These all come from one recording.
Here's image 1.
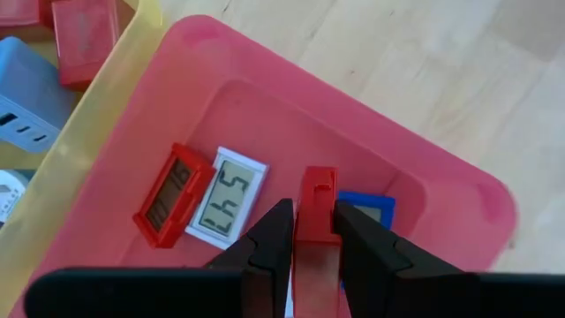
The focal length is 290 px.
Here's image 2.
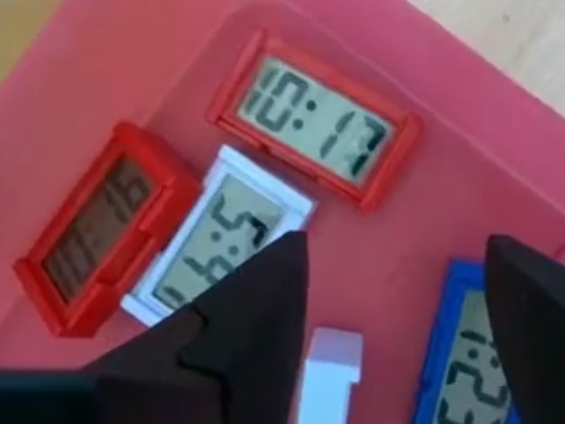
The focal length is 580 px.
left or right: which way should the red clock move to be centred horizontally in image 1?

right

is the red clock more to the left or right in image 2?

left

